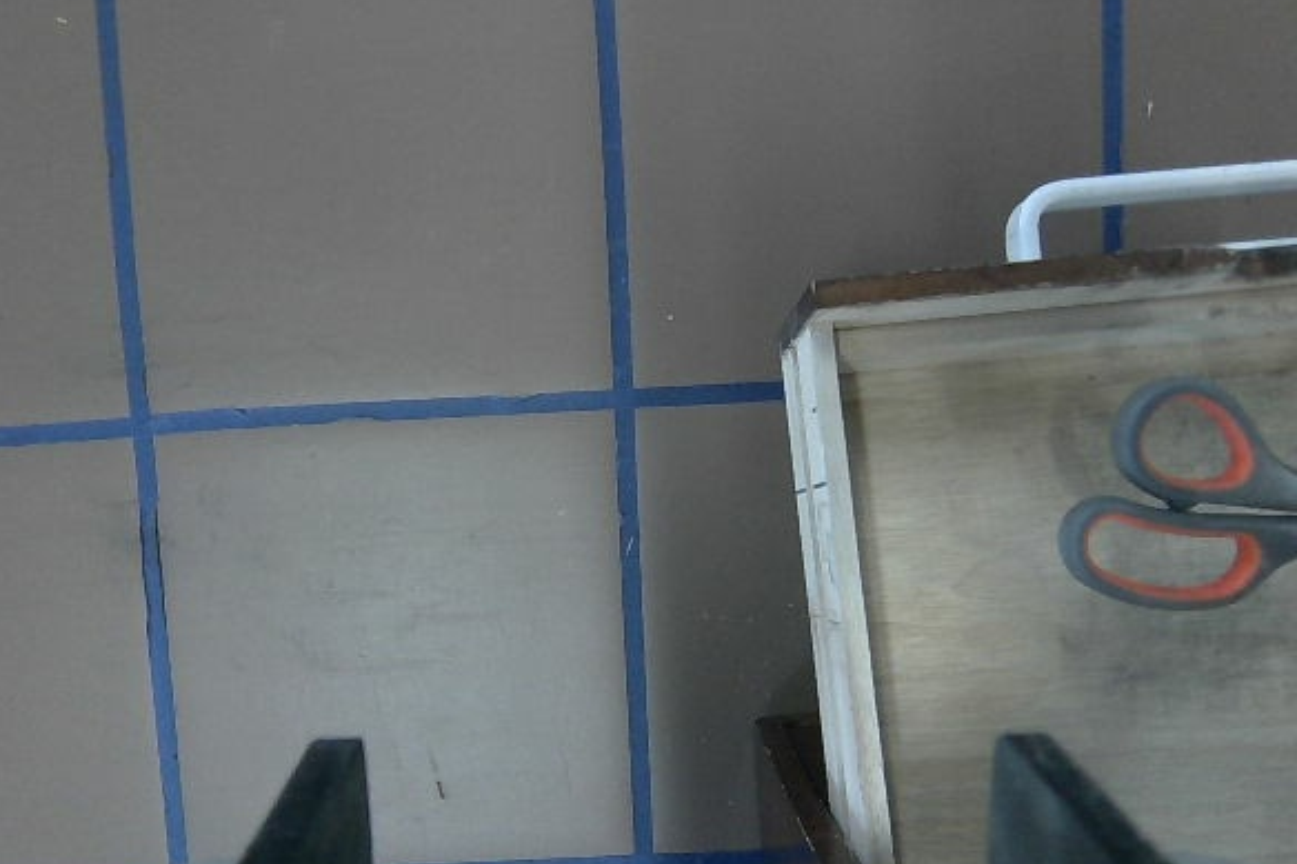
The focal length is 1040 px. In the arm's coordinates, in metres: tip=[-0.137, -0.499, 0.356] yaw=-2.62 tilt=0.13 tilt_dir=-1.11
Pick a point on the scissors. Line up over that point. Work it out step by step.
Scissors: at (1255, 480)
Where the gripper would land: (638, 518)
Offset right in the picture ≈ 0.237 m
Offset up in the picture ≈ 0.023 m
Picture right, in the arm's axes = (cos(yaw), sin(yaw)) = (cos(-2.62), sin(-2.62)) = (-0.867, -0.498)
Picture up, in the arm's axes = (-sin(yaw), cos(yaw)) = (0.498, -0.867)
Move = offset right × picture right + offset up × picture up = 0.237 × (-0.867, -0.498) + 0.023 × (0.498, -0.867) = (-0.194, -0.138) m
New position = tip + move = (-0.137, -0.499) + (-0.194, -0.138) = (-0.331, -0.637) m
Distance to move = √((-0.194)² + (-0.138)²) = 0.238 m
Lined up before moving (within 0.02 m)? 0.238 ≥ 0.02, so no
